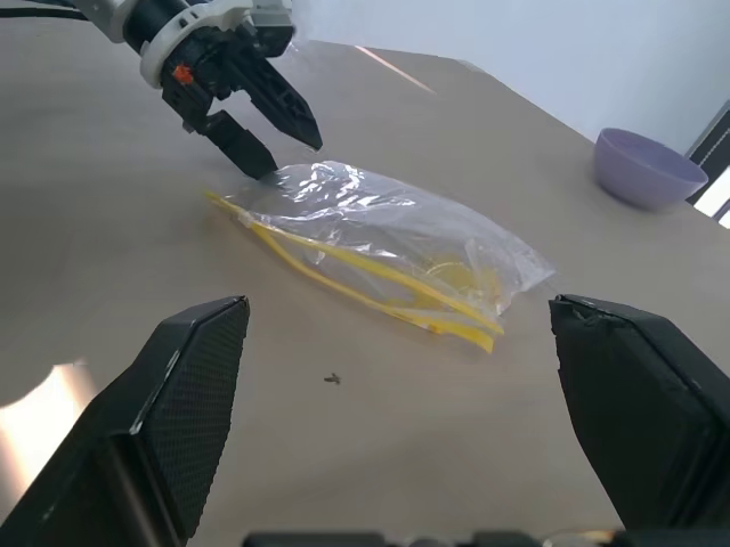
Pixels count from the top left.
Between the spot at column 58, row 369 and the bag at pixel column 378, row 233, the one that lies farther from the camera is the bag at pixel column 378, row 233.
The spot at column 230, row 390 appears at a camera distance of 9.0 cm.
The spot at column 234, row 152 appears at a camera distance of 33.1 cm.
